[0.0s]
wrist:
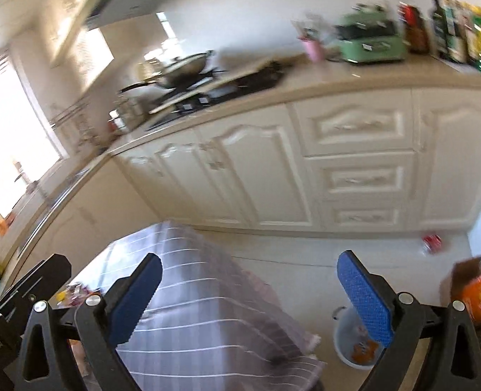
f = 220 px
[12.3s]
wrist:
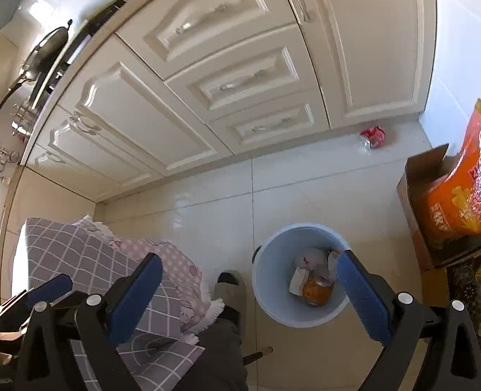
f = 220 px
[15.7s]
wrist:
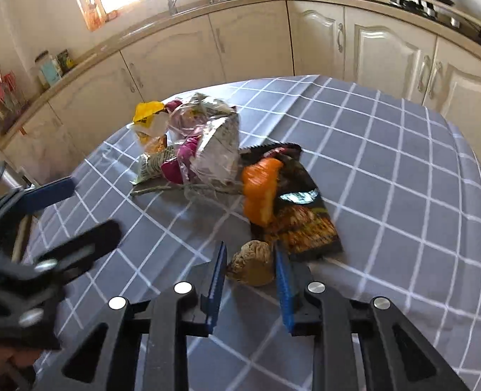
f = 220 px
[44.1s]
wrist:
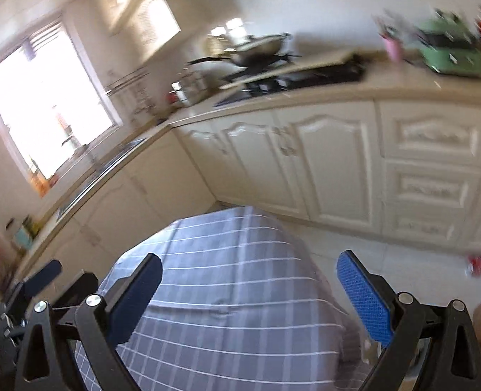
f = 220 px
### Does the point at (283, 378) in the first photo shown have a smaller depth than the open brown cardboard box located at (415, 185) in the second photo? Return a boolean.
True

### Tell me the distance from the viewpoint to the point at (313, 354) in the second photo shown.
~564 millimetres

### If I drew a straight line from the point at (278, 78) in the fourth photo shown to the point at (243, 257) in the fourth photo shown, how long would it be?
~798 millimetres

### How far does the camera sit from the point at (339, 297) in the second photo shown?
~519 millimetres

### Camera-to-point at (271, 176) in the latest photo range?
~1140 millimetres

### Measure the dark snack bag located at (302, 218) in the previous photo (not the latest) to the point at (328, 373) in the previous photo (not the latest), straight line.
~98 millimetres

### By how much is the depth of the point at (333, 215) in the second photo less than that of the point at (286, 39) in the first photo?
206 millimetres

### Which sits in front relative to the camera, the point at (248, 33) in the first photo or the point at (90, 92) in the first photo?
The point at (248, 33) in the first photo

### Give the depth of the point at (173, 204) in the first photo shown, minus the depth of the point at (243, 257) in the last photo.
1070 millimetres

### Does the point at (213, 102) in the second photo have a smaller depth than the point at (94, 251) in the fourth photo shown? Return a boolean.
True

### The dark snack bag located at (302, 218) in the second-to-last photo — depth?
~131 millimetres

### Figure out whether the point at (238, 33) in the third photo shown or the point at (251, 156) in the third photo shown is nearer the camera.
The point at (251, 156) in the third photo shown

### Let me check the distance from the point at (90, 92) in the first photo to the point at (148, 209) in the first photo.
~1254 millimetres

